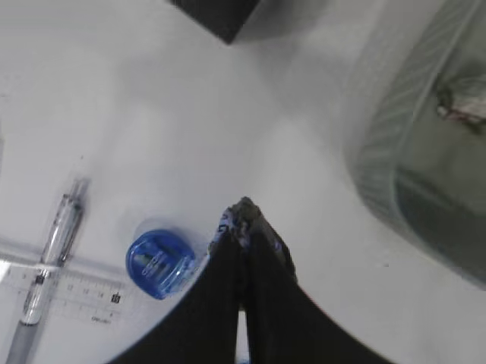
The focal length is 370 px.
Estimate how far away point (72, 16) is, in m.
0.250
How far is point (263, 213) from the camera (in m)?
0.258
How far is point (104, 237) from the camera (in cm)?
25.3
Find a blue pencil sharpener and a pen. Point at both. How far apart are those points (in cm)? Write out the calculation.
Blue pencil sharpener: at (161, 259), depth ≈ 23.8 cm
Pen: at (66, 223), depth ≈ 24.4 cm
Difference in the image plane ≈ 6.7 cm
Depth difference = 24.4 - 23.8 = 0.6 cm
Distance = √(difference in the image plane² + depth difference²) = √(6.7² + 0.6²) = 6.7 cm
